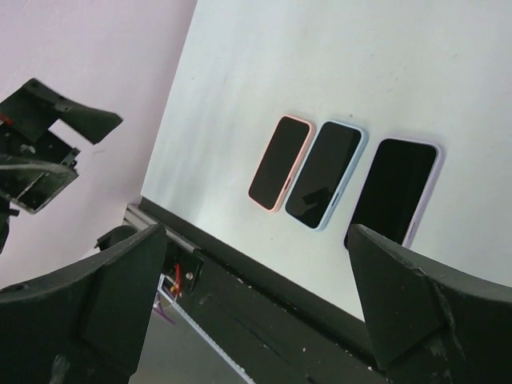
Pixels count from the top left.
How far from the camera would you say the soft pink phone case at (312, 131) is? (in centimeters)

Looks like 47.0 centimeters.

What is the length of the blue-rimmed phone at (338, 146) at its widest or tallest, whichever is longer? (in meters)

Probably 0.147 meters.

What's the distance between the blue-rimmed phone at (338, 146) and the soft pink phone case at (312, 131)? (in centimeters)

Best guess: 6.2 centimeters.

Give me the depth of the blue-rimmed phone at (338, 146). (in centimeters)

Around 42.3 centimeters.

